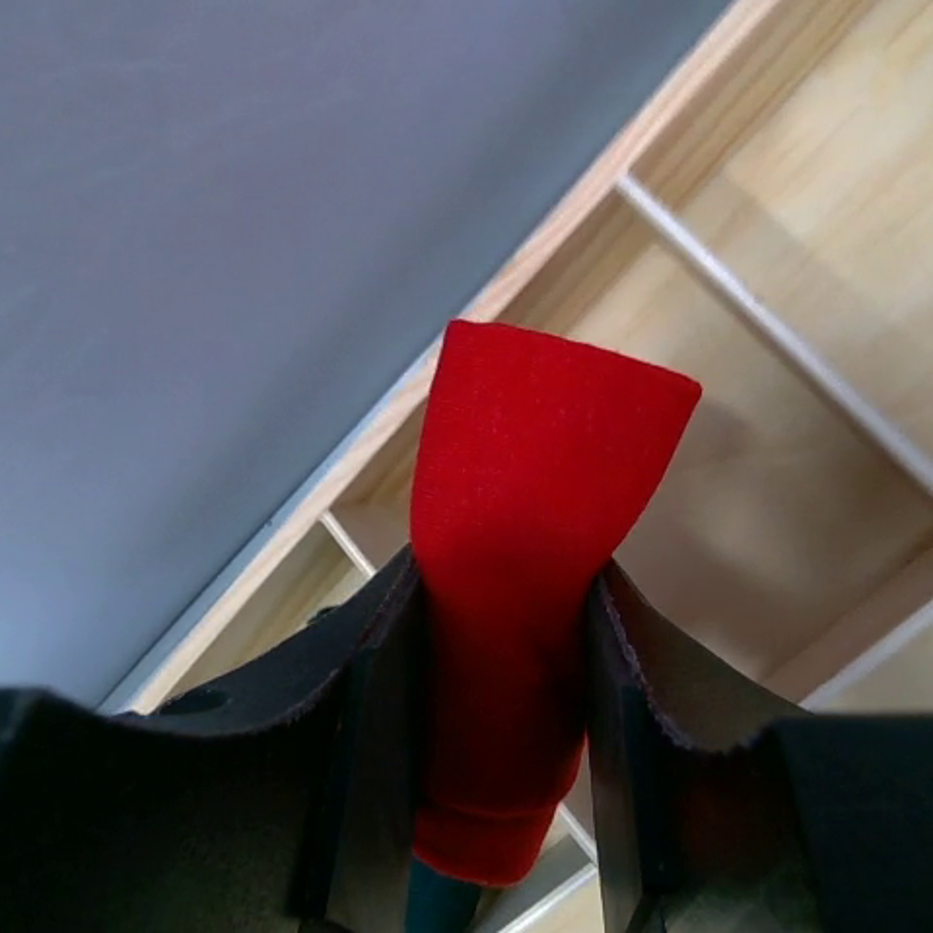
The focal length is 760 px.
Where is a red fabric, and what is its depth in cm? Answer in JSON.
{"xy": [551, 432], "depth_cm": 11.8}
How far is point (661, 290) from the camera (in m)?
0.20
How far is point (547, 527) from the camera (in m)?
0.12
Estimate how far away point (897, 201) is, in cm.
18.4
